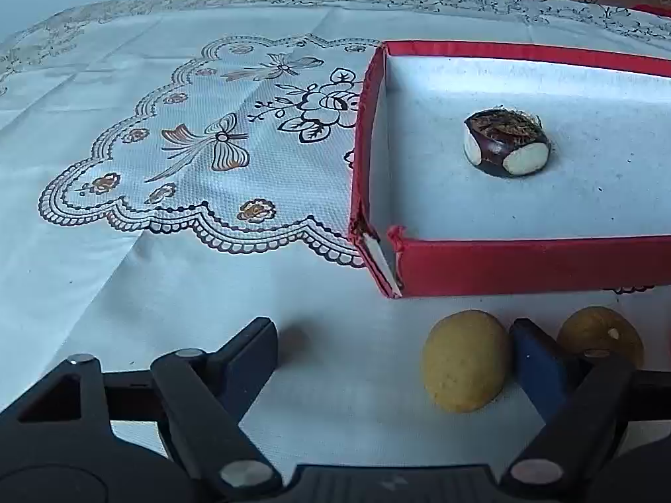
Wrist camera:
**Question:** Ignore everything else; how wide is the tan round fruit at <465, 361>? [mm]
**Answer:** I'd estimate 27 mm.

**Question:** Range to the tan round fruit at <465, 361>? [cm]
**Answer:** The depth is 13.6 cm.

